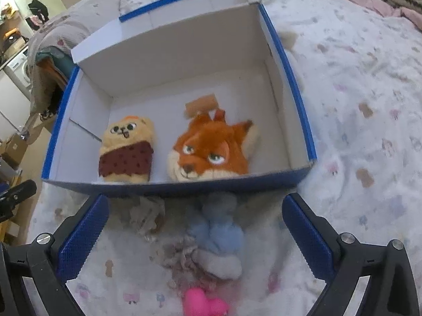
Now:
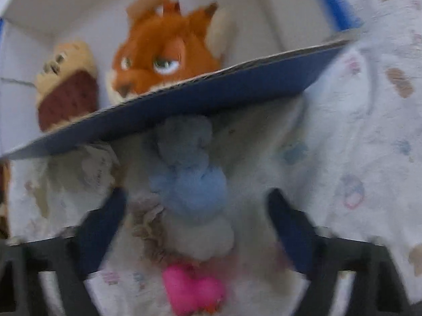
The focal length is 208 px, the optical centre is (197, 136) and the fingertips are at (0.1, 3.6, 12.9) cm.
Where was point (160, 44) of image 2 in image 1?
[214, 144]
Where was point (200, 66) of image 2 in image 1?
[237, 163]
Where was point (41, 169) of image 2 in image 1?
[80, 202]
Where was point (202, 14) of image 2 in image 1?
[241, 129]
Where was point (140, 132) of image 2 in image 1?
[188, 197]
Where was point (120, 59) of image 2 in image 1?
[182, 145]
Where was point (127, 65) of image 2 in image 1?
[188, 151]
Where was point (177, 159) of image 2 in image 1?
[213, 217]
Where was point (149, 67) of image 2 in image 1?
[205, 157]
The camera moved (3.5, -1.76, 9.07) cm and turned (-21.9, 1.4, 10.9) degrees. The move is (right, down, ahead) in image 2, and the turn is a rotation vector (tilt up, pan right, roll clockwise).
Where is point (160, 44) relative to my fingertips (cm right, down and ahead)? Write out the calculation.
Same point in image 1: (214, 144)
Lens distortion: too large to triangulate
Depth by eye ≈ 14.4 cm
Right of the camera ≈ -2.8 cm
Down from the camera ≈ -7.0 cm
From the fingertips = (right, down, depth) − fingertips = (-2.8, -7.0, 14.4) − (0.1, 3.6, 12.9) = (-2.9, -10.6, 1.5) cm
Would the fingertips close on that exact spot? no
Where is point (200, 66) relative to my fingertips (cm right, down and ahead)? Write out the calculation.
Same point in image 1: (237, 163)
Lens distortion: small
Without the rotation = (237, 163) rotated by (21.9, -1.4, -10.9) degrees = (230, 75)
Disparity in x = 230 − 200 = 30 px
Pixels from centre = 230 − 197 = 33 px
Depth = (focal length × move right − pixels from centre × move ahead) / disparity = (208 × 3.5 − 33 × 9.07) / 30 = (728 − 299.31) / 30 = 428.69 / 30 = 14.3 cm
Right of the camera ≈ 0.3 cm
Down from the camera ≈ -5.1 cm
From the fingertips = (right, down, depth) − fingertips = (0.3, -5.1, 14.3) − (0.1, 3.6, 12.9) = (0.2, -8.7, 1.4) cm
Would the fingertips close on that exact spot? no
